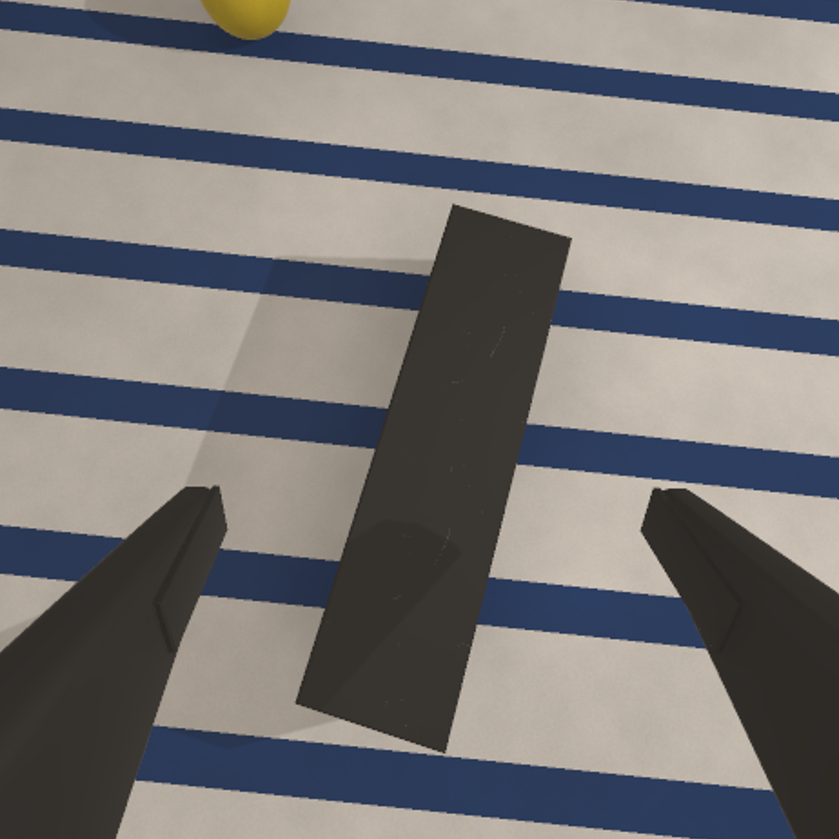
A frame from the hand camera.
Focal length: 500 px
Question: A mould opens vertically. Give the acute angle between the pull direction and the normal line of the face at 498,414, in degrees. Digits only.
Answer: 0

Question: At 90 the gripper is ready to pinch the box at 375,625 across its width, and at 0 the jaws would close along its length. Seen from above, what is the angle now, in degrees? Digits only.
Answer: 73

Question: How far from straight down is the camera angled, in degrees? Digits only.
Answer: 10

